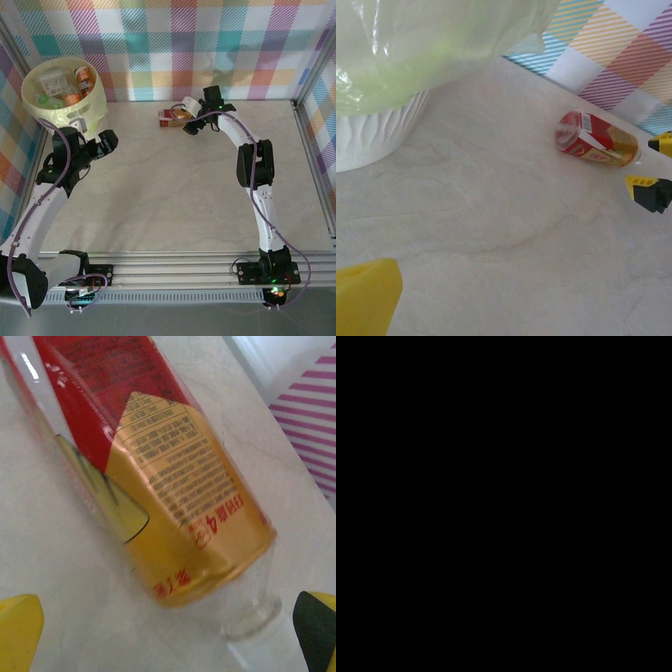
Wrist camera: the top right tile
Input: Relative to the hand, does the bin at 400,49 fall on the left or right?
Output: Left
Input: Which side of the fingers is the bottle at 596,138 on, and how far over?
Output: 9.7 cm to the right
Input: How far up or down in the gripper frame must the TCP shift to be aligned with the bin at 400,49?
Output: 6.5 cm up
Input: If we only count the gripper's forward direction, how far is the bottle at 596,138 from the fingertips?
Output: 34.6 cm
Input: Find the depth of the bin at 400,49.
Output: 15.1 cm
